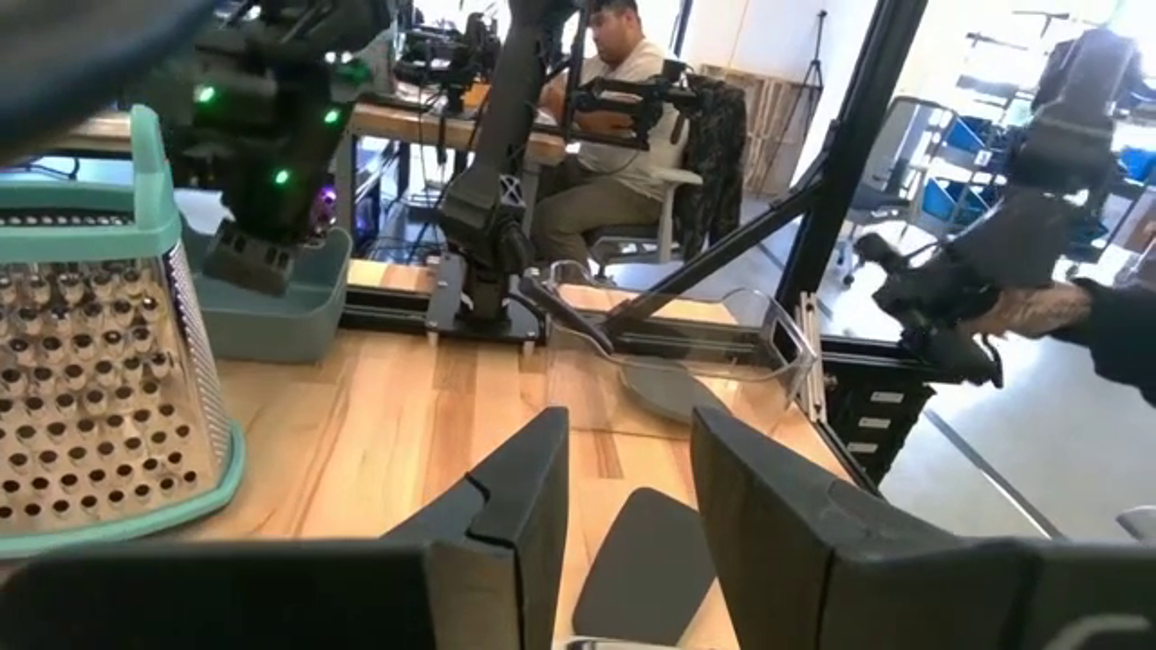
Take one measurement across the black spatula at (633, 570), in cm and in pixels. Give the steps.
Physical size: about 7.4 cm
Edge pixels: (598, 553), (700, 604)
Apparent size = sqrt((700 - 598)^2 + (604 - 553)^2) = 114 px
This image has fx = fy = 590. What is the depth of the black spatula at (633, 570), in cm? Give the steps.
Depth = focal length * physical size / apparent size = 590 * 7.4 / 114 = 38.3 cm
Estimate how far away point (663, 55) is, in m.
1.87
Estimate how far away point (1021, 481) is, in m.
2.13
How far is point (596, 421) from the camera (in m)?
0.56
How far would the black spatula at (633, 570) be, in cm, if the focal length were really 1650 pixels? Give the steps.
Depth = focal length * physical size / apparent size = 1650 * 7.4 / 114 = 107.1 cm
